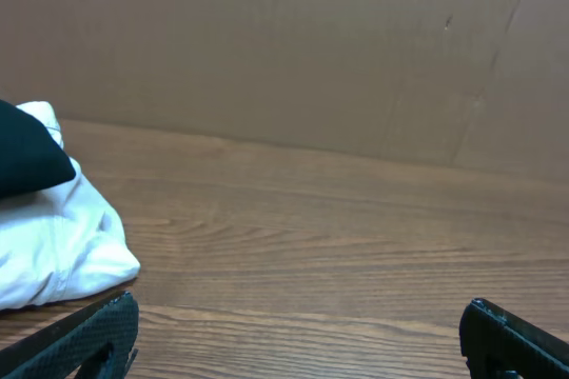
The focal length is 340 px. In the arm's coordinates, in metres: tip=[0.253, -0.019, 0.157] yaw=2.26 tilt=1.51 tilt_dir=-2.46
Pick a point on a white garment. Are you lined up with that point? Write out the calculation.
White garment: pixel (46, 254)
Where the gripper would land if it went straight down: below the image
Error right in the image: about -0.171 m
Error up in the image: about 0.128 m
Image right, in the arm's axes = (cos(yaw), sin(yaw)) = (cos(2.26), sin(2.26)) = (-0.636, 0.772)
Image up, in the arm's axes = (-sin(yaw), cos(yaw)) = (-0.772, -0.636)
Move = error right * image right + error up * image up = -0.171 * (-0.636, 0.772) + 0.128 * (-0.772, -0.636) = (0.010, -0.213) m
Goal = tip + move = (0.253, -0.019) + (0.010, -0.213) = (0.263, -0.232) m
Length of the move = sqrt(0.010^2 + (-0.213)^2) = 0.213 m
Lined up (within 0.02 m)? 0.213 >= 0.02, so no
